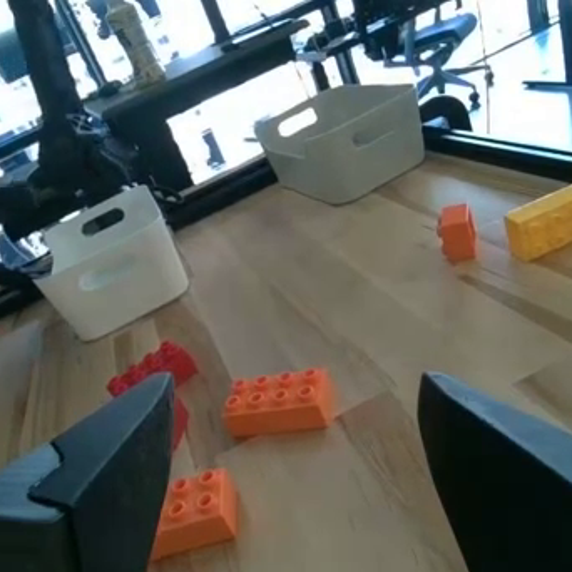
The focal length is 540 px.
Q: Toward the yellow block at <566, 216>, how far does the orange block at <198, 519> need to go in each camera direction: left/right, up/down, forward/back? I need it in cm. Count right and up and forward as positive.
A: (24.0, 16.7, 9.4)
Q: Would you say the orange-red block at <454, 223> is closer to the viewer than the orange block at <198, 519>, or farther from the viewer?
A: farther
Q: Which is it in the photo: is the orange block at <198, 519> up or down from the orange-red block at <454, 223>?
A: down
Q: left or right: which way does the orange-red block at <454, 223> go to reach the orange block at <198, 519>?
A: left
